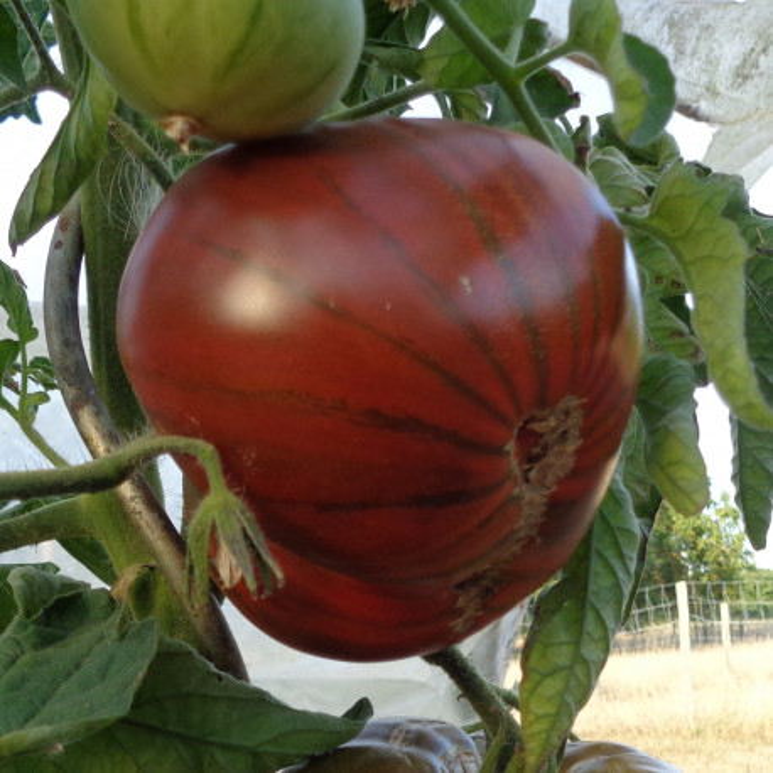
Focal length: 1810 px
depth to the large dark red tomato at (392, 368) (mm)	304
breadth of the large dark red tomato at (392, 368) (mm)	90
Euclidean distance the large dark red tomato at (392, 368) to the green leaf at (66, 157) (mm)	101
